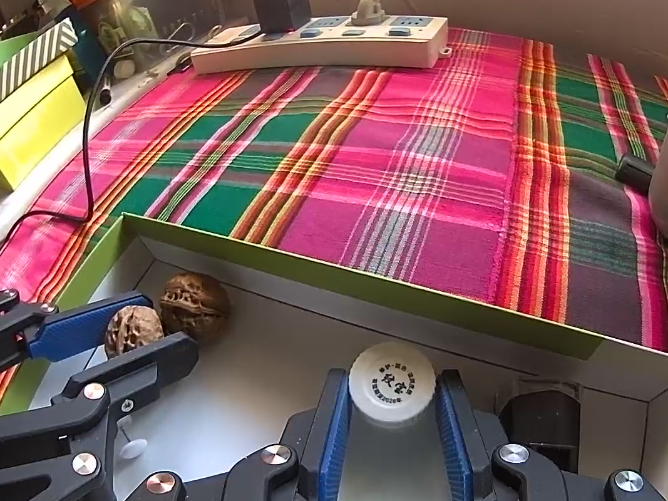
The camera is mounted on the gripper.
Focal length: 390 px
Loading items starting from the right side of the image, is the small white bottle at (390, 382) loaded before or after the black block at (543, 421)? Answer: after
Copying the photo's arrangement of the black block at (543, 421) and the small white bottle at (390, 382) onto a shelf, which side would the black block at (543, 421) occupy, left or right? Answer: right
